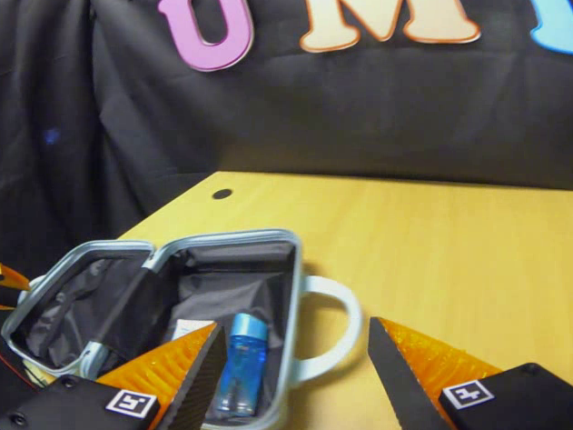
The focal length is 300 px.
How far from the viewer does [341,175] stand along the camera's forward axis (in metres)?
0.682

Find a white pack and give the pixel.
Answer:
[186, 328]

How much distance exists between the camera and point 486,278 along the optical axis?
329 millimetres

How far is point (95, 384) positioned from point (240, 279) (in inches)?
13.81

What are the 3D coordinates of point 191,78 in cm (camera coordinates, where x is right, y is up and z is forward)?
(-24.7, 39.1, 63.8)

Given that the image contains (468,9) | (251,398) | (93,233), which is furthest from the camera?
(93,233)

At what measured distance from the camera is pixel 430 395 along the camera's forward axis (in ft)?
0.232

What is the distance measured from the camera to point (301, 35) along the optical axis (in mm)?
509

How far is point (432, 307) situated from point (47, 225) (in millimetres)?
1350

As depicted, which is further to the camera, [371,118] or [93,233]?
[93,233]

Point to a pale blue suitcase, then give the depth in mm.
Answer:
[293, 268], 353 mm

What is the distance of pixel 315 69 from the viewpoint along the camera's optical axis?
541 mm

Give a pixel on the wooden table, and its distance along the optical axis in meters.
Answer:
(484, 278), 0.330 meters

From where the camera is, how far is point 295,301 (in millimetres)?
300

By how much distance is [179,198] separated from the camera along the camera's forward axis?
73.8 centimetres

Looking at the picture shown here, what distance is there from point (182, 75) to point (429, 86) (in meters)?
0.594

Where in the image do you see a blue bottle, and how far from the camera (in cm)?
(242,364), 26.1 cm

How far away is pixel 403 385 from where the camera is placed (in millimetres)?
86

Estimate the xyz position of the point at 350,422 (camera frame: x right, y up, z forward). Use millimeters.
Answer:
(61, -234, 213)

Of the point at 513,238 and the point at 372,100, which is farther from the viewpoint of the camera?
the point at 372,100

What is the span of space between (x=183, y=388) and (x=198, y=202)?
65.1cm
